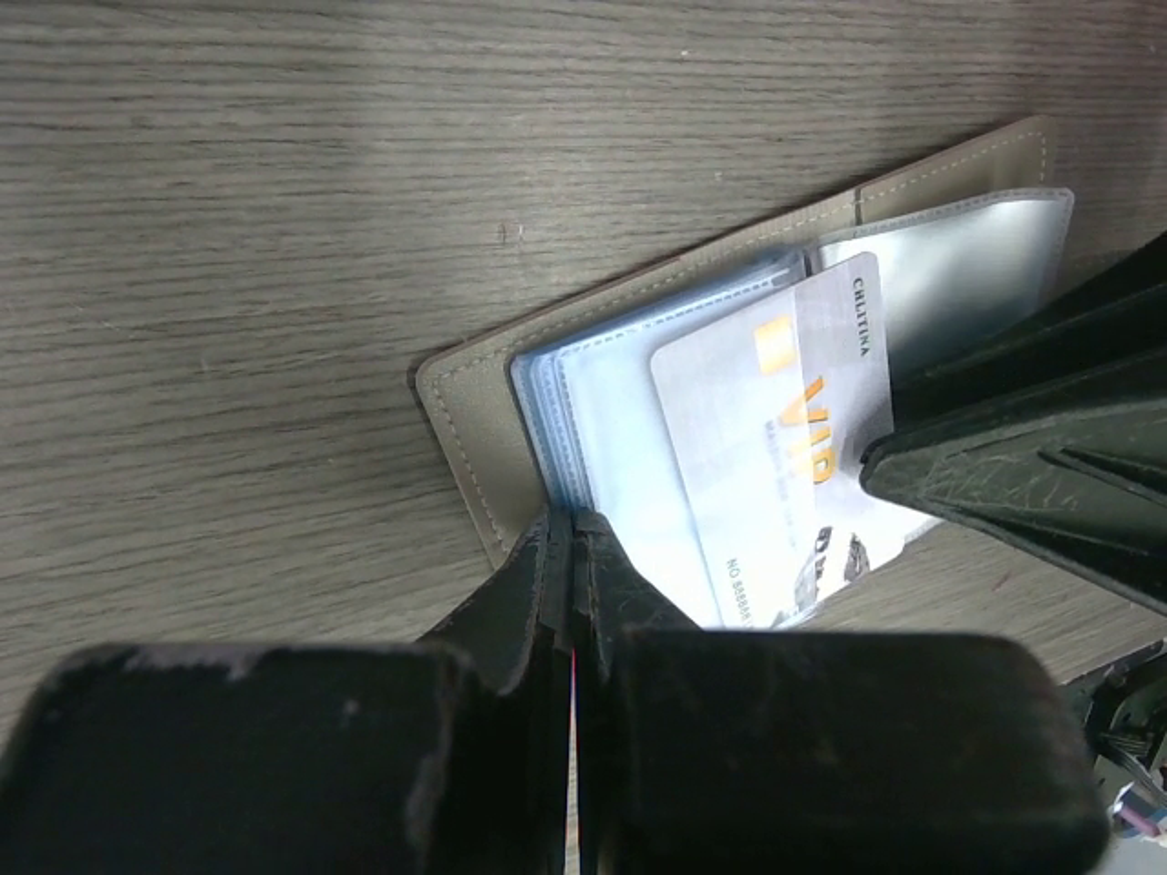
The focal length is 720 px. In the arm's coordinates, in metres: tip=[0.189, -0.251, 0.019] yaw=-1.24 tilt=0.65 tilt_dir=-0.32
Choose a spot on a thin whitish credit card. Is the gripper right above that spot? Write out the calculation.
Thin whitish credit card: at (775, 392)
Spot straight below the gripper: (553, 512)
Gap right in the image ≈ 0.048 m
Gap up in the image ≈ 0.024 m
Image right, in the arm's axes = (cos(yaw), sin(yaw)) = (cos(-1.24), sin(-1.24)) = (0.325, -0.946)
Image up, in the arm's axes = (-sin(yaw), cos(yaw)) = (0.946, 0.325)
Move = gap right × image right + gap up × image up = 0.048 × (0.325, -0.946) + 0.024 × (0.946, 0.325) = (0.038, -0.038) m
New position = tip + move = (0.189, -0.251) + (0.038, -0.038) = (0.227, -0.289) m
Length of the move = √(0.038² + (-0.038)²) = 0.054 m
Lined up (within 0.02 m)? 0.054 ≥ 0.02, so no
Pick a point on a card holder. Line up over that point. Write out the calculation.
Card holder: at (464, 383)
Spot straight below the gripper: (553, 512)
Gap right in the image ≈ -0.019 m
Gap up in the image ≈ 0.032 m
Image right, in the arm's axes = (cos(yaw), sin(yaw)) = (cos(-1.24), sin(-1.24)) = (0.325, -0.946)
Image up, in the arm's axes = (-sin(yaw), cos(yaw)) = (0.946, 0.325)
Move = gap right × image right + gap up × image up = -0.019 × (0.325, -0.946) + 0.032 × (0.946, 0.325) = (0.024, 0.028) m
New position = tip + move = (0.189, -0.251) + (0.024, 0.028) = (0.213, -0.223) m
Length of the move = √(0.024² + 0.028²) = 0.037 m
Lined up to begin with (within 0.02 m)? 0.037 ≥ 0.02, so no
